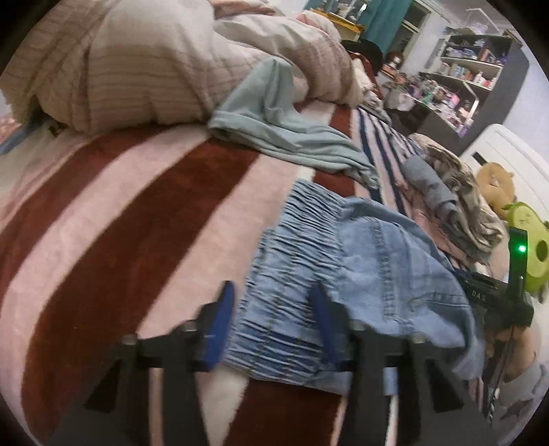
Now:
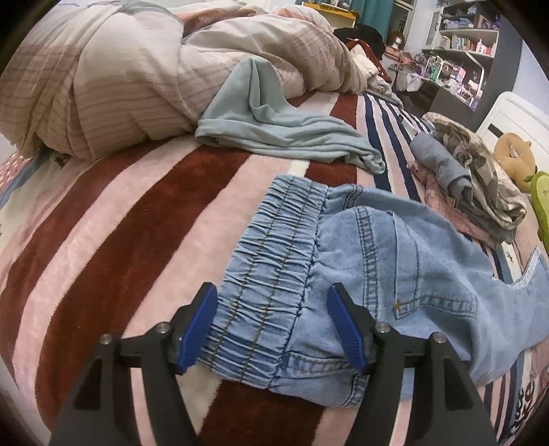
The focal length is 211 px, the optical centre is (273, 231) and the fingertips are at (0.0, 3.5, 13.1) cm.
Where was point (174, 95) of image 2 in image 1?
[198, 81]
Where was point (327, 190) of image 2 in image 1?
[342, 200]
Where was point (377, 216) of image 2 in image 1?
[387, 227]
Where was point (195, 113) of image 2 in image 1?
[212, 103]
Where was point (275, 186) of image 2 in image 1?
[297, 189]
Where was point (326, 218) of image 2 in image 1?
[340, 225]
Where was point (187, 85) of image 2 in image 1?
[213, 73]
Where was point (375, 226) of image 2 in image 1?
[386, 235]
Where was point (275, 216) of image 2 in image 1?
[301, 218]
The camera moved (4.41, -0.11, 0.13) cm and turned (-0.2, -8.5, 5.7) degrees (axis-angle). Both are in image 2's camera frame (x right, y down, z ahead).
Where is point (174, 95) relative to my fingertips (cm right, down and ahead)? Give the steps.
In image 1: (198, 81)
Lens distortion: too large to triangulate
Estimated depth ~ 19.0 cm
Right of the camera ~ -11.7 cm
Down from the camera ~ -16.0 cm
From the fingertips = (right, down, depth) - fingertips = (-11.7, -16.0, 19.0) - (0.0, 3.5, 13.1) = (-11.7, -19.5, 5.9) cm
If I closed now, would that point be between the fingertips? no
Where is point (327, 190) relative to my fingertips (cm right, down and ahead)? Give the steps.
In image 1: (342, 200)
Lens distortion: small
With the camera's turn undone = (342, 200) rotated by (0.2, 8.5, -5.7) degrees = (375, 189)
Shift in x = 375 - 327 = 48 px
Pixels from centre = 375 - 273 = 102 px
Depth = (focal length * move right - pixels from centre * move ahead) / shift = (211 * 4.41 - 102 * 0.13) / 48 = (930.51 - 13.26) / 48 = 917.25 / 48 = 19.1 cm
Right of the camera ~ 5.1 cm
Down from the camera ~ -3.8 cm
From the fingertips = (right, down, depth) - fingertips = (5.1, -3.8, 19.1) - (0.0, 3.5, 13.1) = (5.1, -7.3, 6.0) cm
If I closed now, would that point be between the fingertips? no
